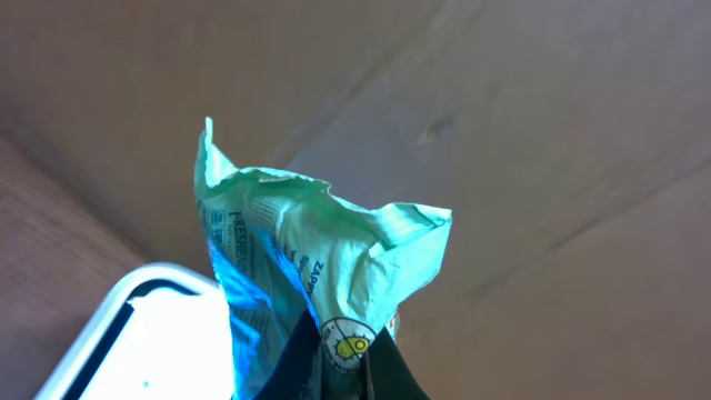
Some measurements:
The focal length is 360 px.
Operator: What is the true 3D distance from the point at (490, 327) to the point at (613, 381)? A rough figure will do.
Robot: ~86 millimeters
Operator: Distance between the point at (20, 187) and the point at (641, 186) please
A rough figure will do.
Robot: ~384 millimeters
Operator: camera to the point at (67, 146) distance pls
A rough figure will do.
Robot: ~273 millimeters
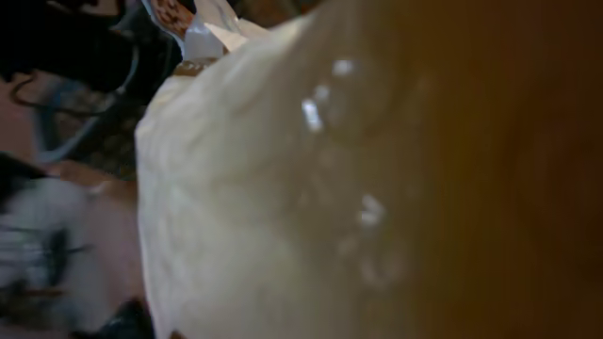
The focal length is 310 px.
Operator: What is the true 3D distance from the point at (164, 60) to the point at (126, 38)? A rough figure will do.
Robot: ~37 millimeters
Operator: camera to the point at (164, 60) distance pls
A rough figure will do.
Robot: ~310 millimeters
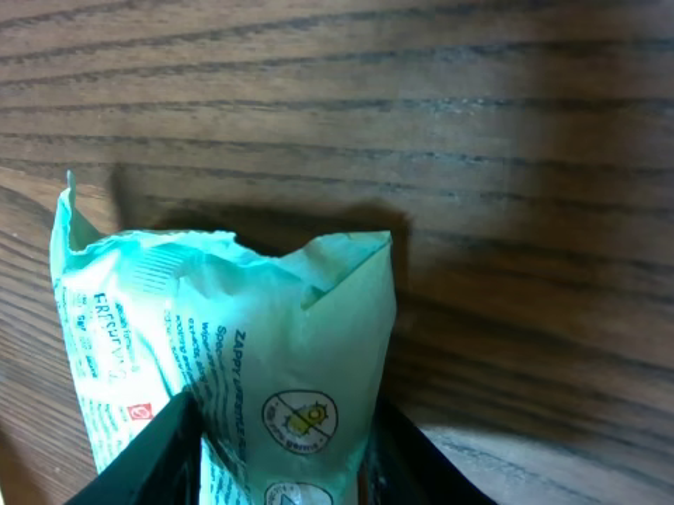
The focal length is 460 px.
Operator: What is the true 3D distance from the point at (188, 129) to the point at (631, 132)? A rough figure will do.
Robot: ~79 millimeters
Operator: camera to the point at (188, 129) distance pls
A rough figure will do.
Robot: ~95 millimeters
